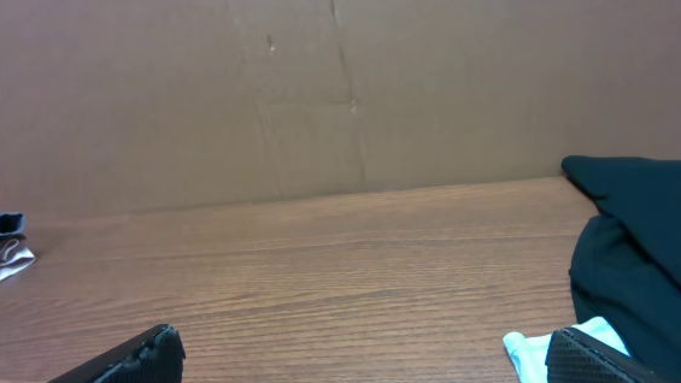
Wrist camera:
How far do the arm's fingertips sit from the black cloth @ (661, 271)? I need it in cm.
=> 37.6 centimeters
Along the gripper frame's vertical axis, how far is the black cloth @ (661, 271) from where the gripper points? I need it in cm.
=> down by 13.2 centimeters
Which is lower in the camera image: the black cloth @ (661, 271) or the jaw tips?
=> the jaw tips
